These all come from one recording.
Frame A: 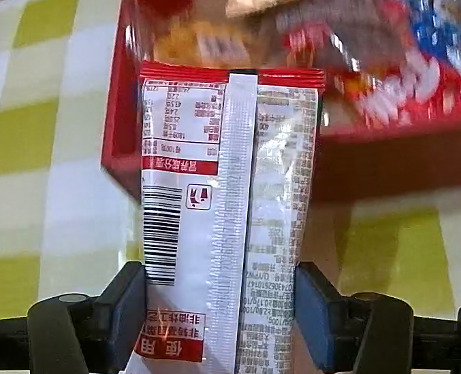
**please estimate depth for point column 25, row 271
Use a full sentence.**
By my estimate, point column 25, row 271 is 11 inches from the camera.

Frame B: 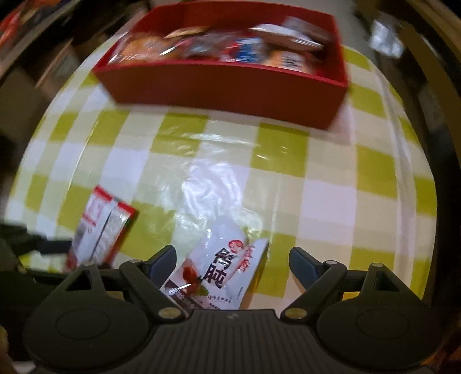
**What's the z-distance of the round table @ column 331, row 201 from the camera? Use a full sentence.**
The depth of the round table @ column 331, row 201 is 7 inches.

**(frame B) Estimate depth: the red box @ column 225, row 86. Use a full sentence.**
The camera sees the red box @ column 225, row 86 at a depth of 7 inches.

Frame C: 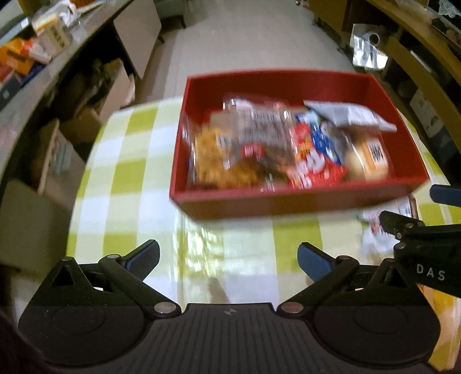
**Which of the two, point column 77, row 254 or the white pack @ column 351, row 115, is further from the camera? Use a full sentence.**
In this photo, of point column 77, row 254 and the white pack @ column 351, row 115, the more distant one is point column 77, row 254.

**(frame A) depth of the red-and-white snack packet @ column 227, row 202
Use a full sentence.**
The range from the camera to the red-and-white snack packet @ column 227, row 202 is 6 inches.

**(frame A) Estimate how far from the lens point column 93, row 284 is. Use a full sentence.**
In camera coordinates, point column 93, row 284 has a depth of 11 inches.

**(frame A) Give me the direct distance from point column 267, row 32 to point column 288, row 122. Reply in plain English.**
Straight-line distance, point column 267, row 32 to point column 288, row 122: 5 inches.

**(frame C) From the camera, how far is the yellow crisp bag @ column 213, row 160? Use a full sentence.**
Relative to the camera, the yellow crisp bag @ column 213, row 160 sits at a depth of 8 inches.

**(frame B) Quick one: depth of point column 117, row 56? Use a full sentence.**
The depth of point column 117, row 56 is 7 inches.

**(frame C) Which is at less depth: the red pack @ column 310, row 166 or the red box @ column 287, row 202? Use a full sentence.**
Out of the red pack @ column 310, row 166 and the red box @ column 287, row 202, closest to the camera is the red box.

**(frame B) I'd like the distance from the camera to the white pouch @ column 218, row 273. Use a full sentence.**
The white pouch @ column 218, row 273 sits 7 inches from the camera.

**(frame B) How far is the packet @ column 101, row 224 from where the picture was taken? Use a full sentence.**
The packet @ column 101, row 224 appears at a camera distance of 7 inches.

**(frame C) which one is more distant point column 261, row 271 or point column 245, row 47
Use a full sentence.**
Of point column 261, row 271 and point column 245, row 47, the one sitting further away is point column 245, row 47.

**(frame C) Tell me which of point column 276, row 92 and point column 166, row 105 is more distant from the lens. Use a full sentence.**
Of point column 276, row 92 and point column 166, row 105, the one farther from the camera is point column 166, row 105.

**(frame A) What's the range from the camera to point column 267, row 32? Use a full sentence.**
The z-distance from the camera to point column 267, row 32 is 10 inches.

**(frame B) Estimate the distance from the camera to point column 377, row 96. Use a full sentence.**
The depth at point column 377, row 96 is 9 inches.

